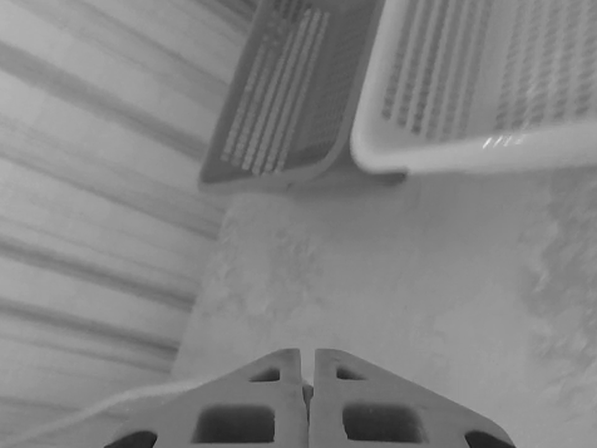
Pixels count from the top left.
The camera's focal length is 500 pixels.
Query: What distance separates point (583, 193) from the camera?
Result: 319 millimeters
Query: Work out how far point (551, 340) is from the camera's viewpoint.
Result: 306 millimeters
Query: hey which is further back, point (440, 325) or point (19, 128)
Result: Point (19, 128)
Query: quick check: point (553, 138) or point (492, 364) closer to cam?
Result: Point (553, 138)
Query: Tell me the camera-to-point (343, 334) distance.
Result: 453 millimeters
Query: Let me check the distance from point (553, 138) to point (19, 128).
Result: 640 millimeters
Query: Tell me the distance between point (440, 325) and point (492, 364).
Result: 51 millimeters
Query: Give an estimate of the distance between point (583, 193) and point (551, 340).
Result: 98 millimeters
